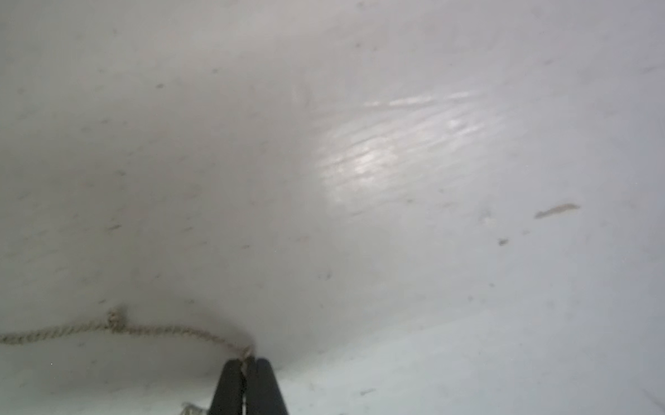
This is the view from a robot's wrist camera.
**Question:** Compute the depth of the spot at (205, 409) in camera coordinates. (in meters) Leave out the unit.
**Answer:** 0.10

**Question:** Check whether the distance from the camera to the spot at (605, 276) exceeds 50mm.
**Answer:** yes

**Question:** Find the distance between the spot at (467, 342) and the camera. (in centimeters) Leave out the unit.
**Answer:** 12

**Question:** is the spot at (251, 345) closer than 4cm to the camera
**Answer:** no

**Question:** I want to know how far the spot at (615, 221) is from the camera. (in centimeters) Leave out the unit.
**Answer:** 11

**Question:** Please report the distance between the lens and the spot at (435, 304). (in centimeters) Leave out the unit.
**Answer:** 11

